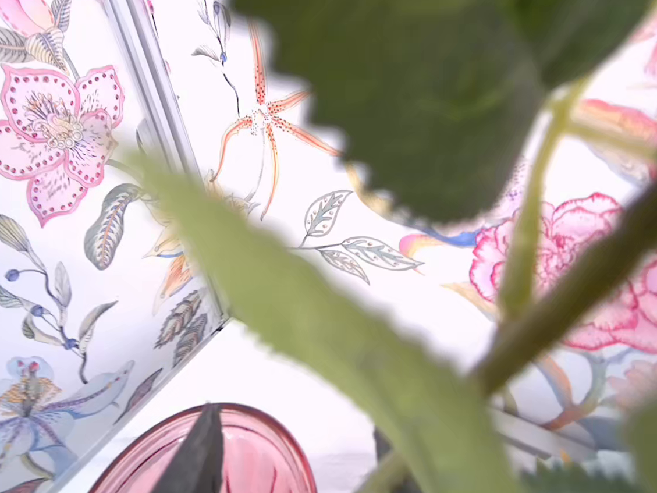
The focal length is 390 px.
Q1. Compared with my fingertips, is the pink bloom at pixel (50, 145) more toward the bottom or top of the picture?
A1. top

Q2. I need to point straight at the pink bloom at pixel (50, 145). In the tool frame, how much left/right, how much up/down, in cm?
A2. left: 26.8 cm / down: 4.2 cm

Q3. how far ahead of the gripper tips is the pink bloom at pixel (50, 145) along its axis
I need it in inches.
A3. roughly 13.4 in

